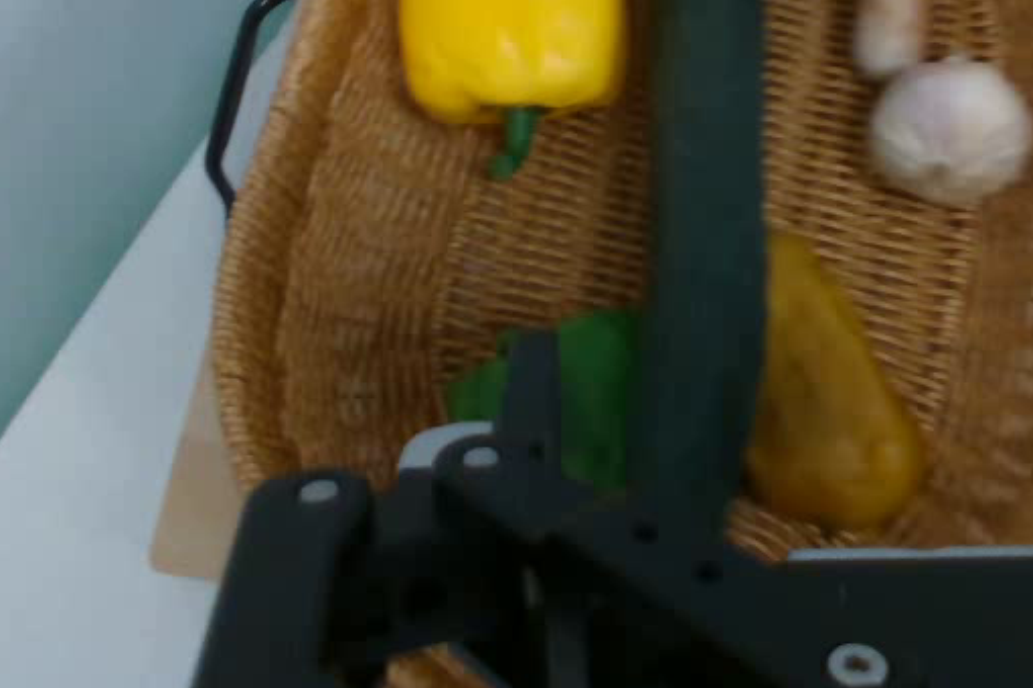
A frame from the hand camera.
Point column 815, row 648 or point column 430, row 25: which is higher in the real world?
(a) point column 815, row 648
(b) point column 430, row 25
(a)
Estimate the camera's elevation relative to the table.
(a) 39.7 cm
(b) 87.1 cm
(a)
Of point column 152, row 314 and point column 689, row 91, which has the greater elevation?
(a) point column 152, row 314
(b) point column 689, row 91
(b)
